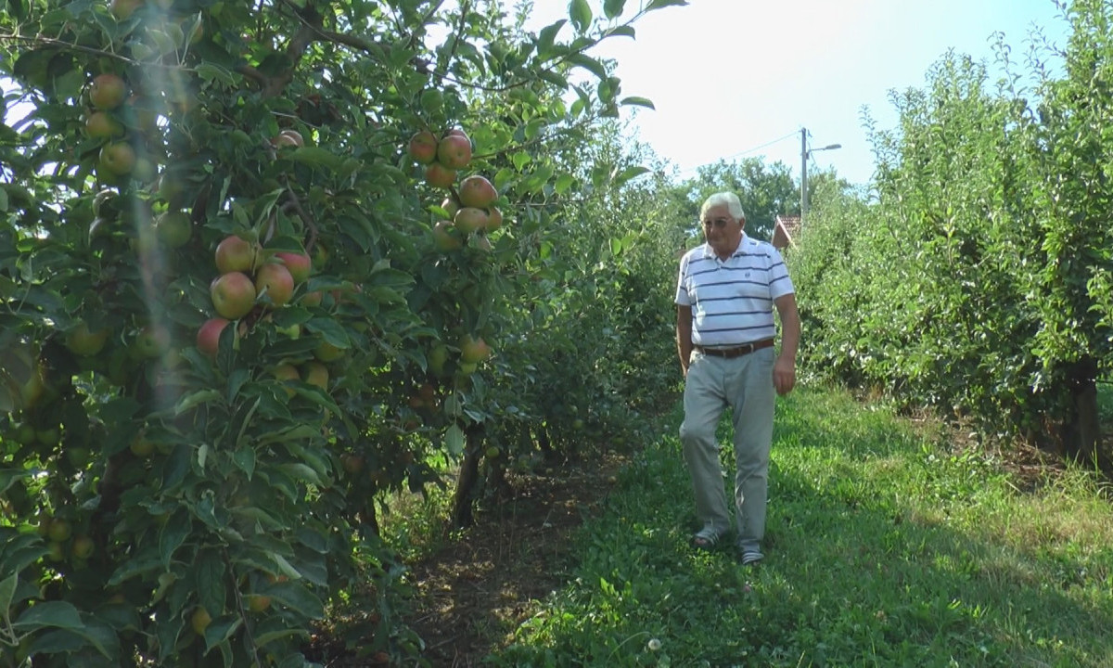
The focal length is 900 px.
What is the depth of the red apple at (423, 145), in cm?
214.3
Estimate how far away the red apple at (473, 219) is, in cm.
218.6
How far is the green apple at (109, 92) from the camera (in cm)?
176.7
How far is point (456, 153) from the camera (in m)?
2.14
